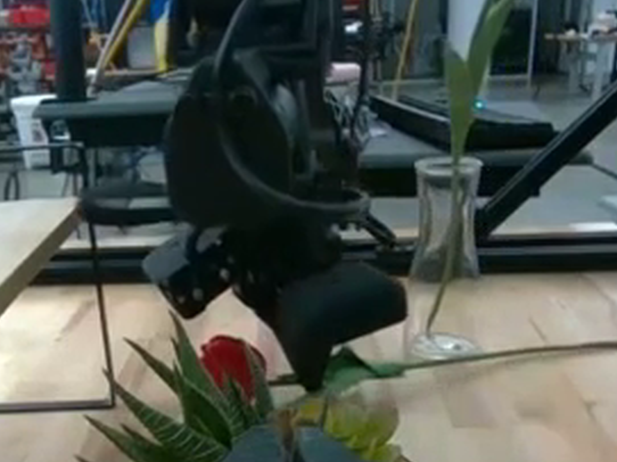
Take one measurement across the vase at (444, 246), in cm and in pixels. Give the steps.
True size ≈ 15.5 cm
Opposite edges: (441, 359), (447, 159)
Apparent size = √((447 - 441)² + (359 - 159)²) = 200 px
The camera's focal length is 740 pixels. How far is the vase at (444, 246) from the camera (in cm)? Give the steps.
Distance = focal length × true size / apparent size = 740 × 15.5 / 200 = 57.4 cm
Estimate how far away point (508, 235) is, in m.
0.801
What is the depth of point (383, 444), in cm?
31.8
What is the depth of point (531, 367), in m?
0.557
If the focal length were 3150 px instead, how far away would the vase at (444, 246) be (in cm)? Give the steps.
Distance = focal length × true size / apparent size = 3150 × 15.5 / 200 = 244.1 cm
